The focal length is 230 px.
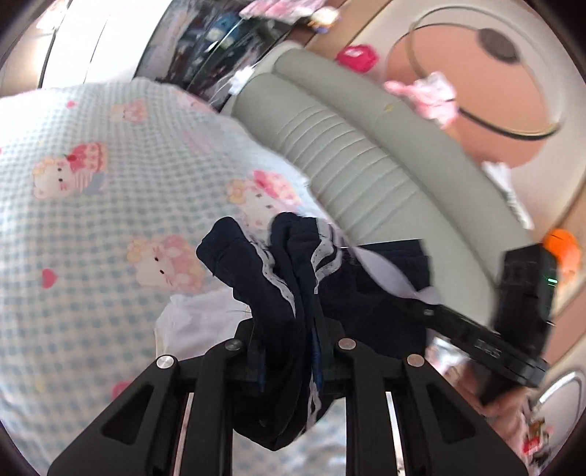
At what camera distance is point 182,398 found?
63 millimetres

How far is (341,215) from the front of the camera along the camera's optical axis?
2.296 feet

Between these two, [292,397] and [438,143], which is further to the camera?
[438,143]

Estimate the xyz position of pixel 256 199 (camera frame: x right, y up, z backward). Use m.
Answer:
(-0.073, 0.104, -0.516)

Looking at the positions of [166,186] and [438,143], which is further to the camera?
[438,143]

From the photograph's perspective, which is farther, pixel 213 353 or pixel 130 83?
pixel 130 83

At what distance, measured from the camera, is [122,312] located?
242 millimetres

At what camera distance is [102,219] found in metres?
0.296

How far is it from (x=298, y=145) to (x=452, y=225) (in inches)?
23.13

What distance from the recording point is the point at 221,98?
1.010 metres

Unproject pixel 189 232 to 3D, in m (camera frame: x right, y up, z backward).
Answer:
(-0.182, 0.022, -0.388)

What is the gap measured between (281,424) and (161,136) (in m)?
0.649

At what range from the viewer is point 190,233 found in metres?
0.389

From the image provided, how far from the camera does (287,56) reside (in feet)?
2.631

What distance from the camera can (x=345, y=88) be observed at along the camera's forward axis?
0.678 m

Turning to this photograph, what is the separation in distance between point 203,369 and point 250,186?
49.9 centimetres

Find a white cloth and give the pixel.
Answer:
(194, 322)

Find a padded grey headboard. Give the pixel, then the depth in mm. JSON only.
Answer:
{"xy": [366, 153], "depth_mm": 647}

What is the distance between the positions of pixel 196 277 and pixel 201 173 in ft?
0.867
